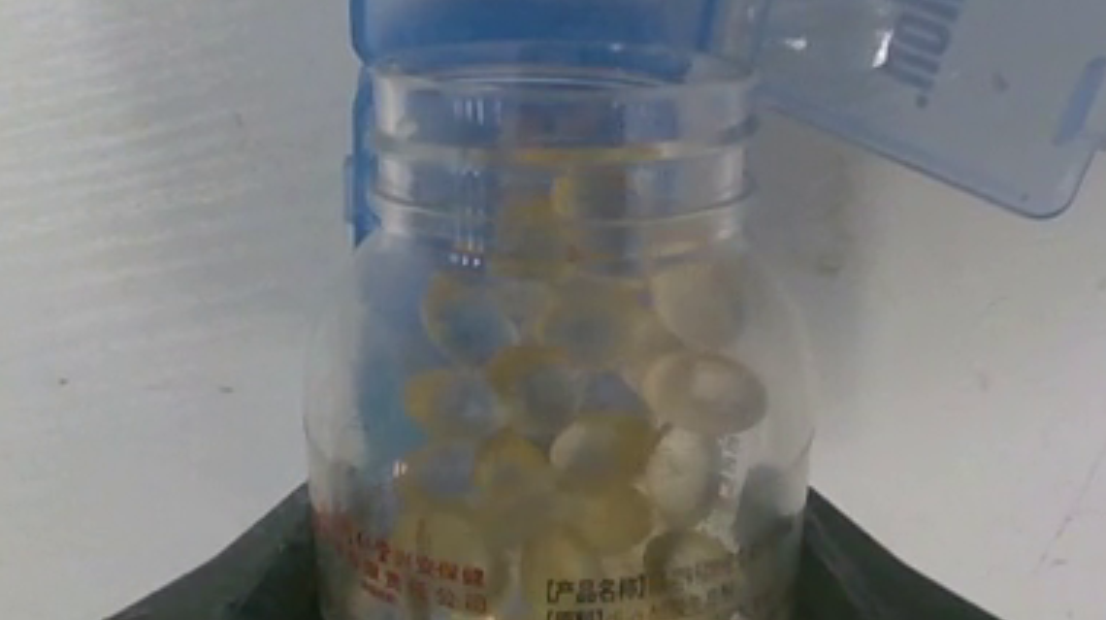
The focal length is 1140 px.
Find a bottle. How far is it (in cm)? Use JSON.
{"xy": [563, 411], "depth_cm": 9.5}
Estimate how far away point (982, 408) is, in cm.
19.4
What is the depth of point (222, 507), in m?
0.194
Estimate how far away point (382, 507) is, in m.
0.100
